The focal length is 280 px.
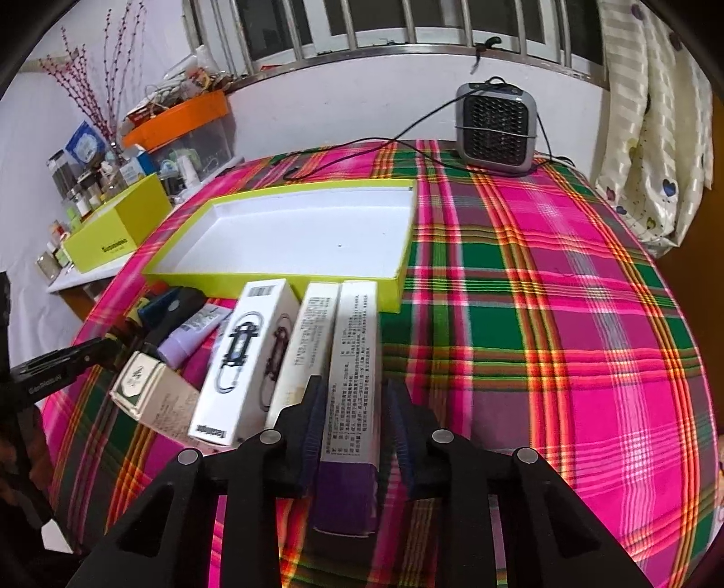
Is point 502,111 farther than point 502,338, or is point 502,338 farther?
point 502,111

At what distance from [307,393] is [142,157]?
74.8 cm

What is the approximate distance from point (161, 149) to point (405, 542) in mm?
829

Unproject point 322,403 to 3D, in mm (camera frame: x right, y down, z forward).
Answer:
(-15, 36, 104)

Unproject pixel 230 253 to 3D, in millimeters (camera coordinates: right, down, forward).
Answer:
(-143, -64, 279)

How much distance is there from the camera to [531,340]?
160 mm

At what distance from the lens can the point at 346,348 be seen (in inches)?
5.38

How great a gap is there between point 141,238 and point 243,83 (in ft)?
1.658

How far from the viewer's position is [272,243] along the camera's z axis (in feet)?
0.896

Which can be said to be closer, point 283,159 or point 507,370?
point 507,370

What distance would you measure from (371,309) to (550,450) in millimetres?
132

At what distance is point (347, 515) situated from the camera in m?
0.085

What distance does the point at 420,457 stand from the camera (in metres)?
0.073

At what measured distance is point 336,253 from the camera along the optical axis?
244mm

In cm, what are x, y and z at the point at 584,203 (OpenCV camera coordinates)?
(30.5, -14.6, 26.7)

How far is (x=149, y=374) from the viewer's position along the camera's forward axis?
9.9 cm

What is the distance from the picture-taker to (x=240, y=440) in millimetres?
113

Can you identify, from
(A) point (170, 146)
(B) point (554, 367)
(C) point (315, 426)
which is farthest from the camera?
(A) point (170, 146)

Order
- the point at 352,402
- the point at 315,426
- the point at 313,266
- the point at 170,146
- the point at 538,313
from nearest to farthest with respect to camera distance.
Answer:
the point at 315,426 < the point at 352,402 < the point at 538,313 < the point at 313,266 < the point at 170,146

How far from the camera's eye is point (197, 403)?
122mm

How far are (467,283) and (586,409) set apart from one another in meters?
0.128

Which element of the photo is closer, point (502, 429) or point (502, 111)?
point (502, 429)

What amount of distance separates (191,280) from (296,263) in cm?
10.2
